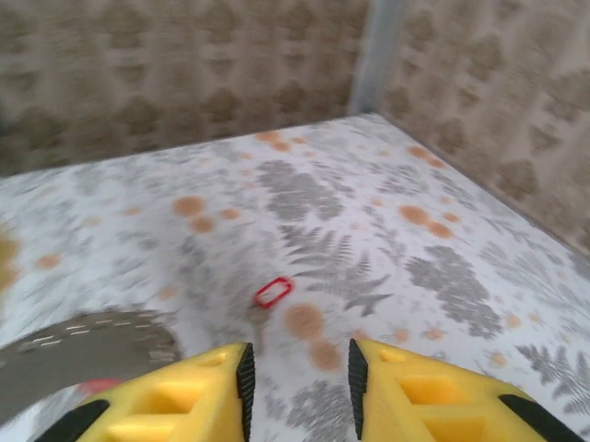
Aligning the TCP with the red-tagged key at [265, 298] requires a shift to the left.
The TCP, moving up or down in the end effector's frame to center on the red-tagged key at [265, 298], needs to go 6 in down.
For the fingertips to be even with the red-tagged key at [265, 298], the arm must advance 9 in.
